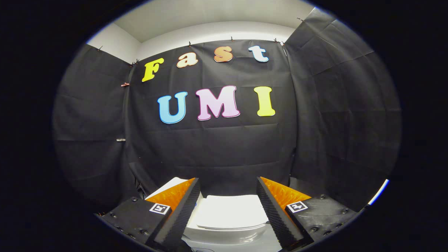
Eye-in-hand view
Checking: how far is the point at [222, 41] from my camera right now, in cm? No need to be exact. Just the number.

113

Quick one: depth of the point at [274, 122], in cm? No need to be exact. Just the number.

97

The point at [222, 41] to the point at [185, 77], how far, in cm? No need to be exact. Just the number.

73

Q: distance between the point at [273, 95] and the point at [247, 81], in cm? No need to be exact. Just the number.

28

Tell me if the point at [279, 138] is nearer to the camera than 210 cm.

Yes.

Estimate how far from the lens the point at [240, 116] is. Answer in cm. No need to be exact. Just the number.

99

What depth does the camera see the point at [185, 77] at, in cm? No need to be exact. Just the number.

107

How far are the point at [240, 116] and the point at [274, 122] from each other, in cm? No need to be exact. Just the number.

30

